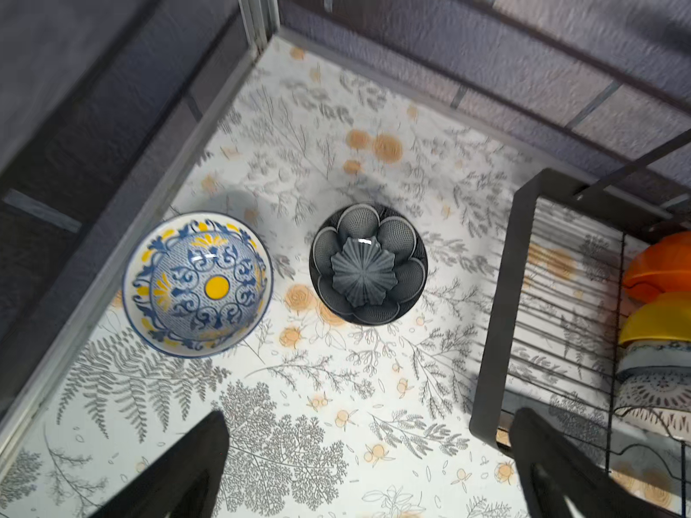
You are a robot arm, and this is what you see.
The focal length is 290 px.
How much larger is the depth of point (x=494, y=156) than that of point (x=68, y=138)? 4.8 inches.
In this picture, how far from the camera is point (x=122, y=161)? 12.6 inches.
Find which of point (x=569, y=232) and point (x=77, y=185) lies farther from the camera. Point (x=569, y=232).
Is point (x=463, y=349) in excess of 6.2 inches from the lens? Yep.
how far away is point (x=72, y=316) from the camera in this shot 12.5 inches.
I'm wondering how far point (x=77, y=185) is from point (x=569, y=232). 21.6 inches.
